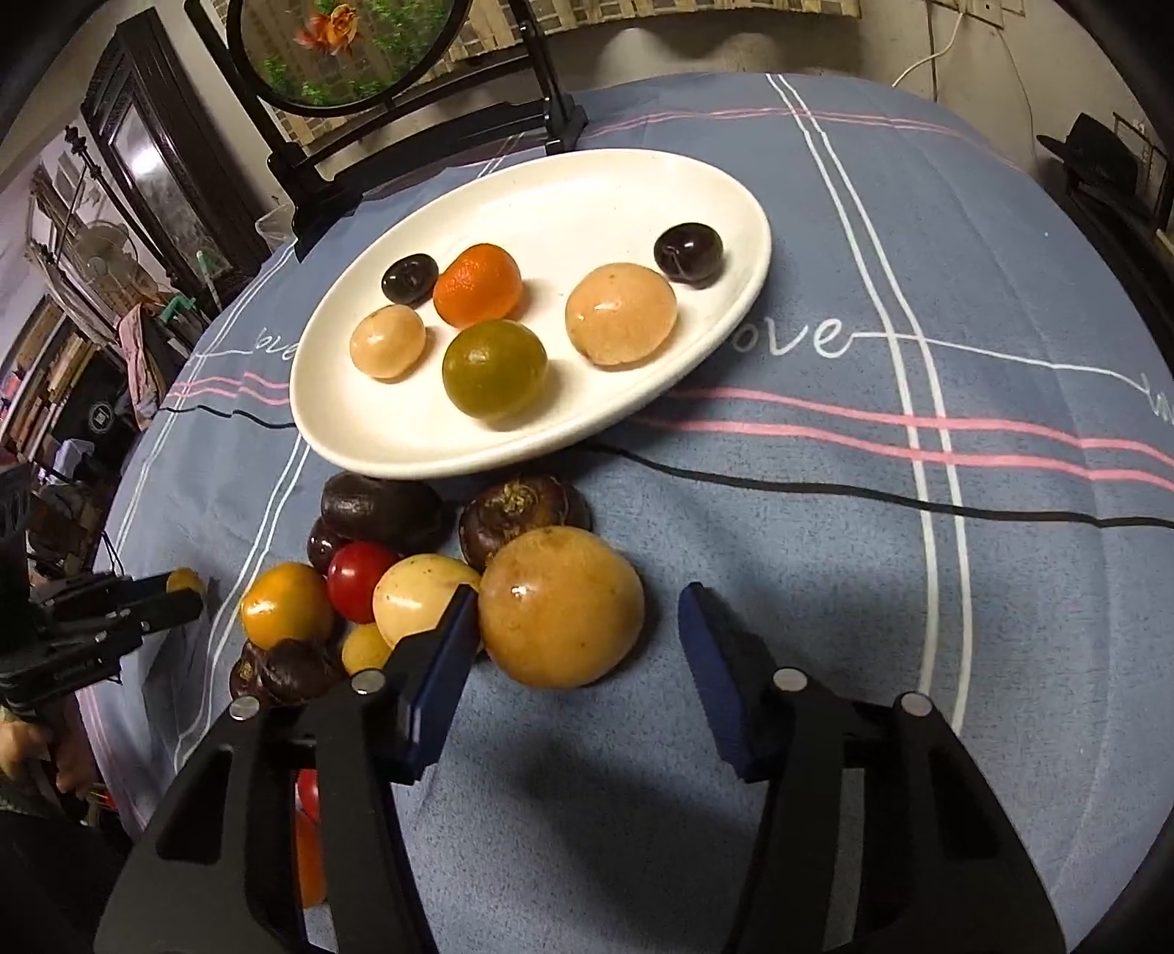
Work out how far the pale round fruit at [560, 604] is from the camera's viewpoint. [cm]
10.4 centimeters
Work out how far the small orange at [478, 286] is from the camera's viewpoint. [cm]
18.8 centimeters
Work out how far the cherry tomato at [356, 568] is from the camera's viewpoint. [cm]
14.2 centimeters
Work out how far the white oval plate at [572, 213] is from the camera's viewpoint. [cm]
24.8 centimeters
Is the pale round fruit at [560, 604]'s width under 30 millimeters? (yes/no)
No
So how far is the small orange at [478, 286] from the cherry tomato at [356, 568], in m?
0.131 meters
